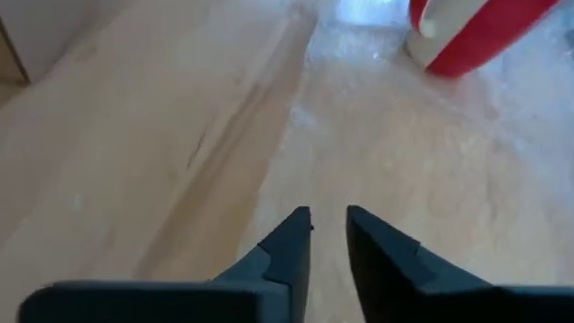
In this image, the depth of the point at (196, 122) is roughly 6.9 inches.
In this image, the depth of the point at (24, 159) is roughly 5.5 inches.
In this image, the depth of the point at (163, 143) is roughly 6.4 inches.
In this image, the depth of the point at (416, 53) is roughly 10.5 inches.
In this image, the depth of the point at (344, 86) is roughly 9.0 inches.
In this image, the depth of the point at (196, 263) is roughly 5.3 inches.
